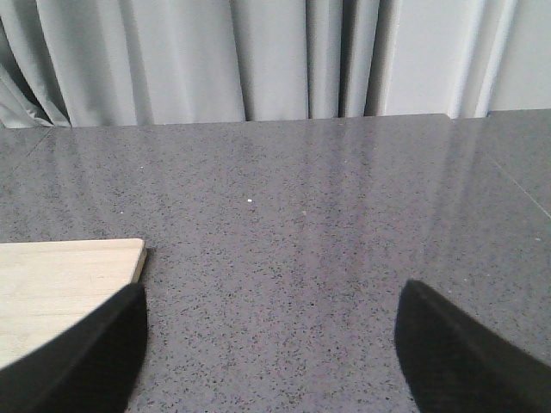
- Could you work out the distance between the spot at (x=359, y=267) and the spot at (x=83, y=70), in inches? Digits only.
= 21.0
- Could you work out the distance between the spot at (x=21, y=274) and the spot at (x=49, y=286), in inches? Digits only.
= 1.4
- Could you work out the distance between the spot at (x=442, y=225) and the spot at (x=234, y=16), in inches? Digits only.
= 17.0
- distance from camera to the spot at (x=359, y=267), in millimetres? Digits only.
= 422
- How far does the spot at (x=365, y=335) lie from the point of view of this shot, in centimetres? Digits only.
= 35.4
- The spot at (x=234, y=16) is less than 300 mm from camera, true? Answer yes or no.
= no
